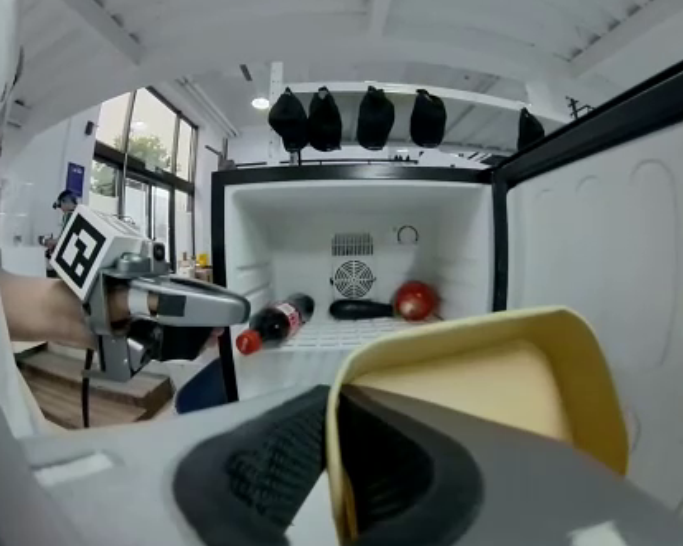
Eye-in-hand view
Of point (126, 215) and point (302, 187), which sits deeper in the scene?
Point (126, 215)

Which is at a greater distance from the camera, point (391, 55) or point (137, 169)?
Point (137, 169)

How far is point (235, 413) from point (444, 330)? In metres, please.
0.1 m

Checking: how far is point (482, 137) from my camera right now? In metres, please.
1.4 m

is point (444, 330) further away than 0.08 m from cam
Yep

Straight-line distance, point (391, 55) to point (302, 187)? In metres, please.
2.0 m

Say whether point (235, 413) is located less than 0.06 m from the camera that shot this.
Nope

